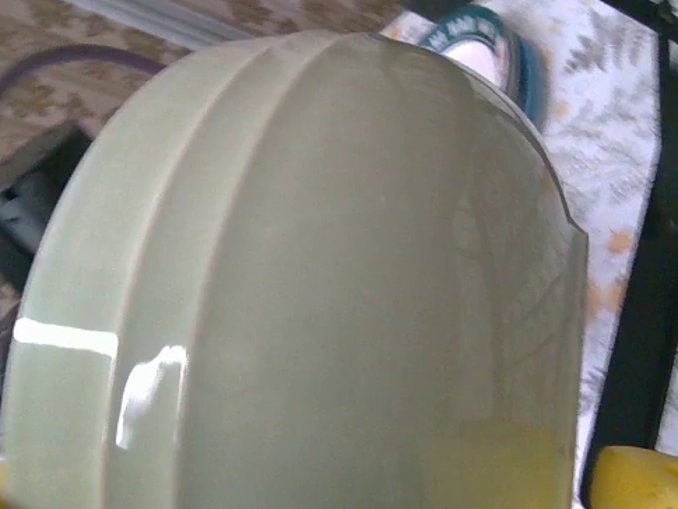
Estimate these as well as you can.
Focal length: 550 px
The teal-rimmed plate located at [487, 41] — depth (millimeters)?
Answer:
It's about 511 millimeters away.
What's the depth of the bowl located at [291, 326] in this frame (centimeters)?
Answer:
Its depth is about 6.8 centimeters.
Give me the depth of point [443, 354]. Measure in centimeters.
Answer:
Somewhere near 7.7 centimeters.
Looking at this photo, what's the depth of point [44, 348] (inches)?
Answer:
Approximately 2.8 inches.
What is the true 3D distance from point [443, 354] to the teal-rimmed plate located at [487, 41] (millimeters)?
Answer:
Best guess: 498 millimeters.
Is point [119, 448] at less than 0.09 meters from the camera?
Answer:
Yep.
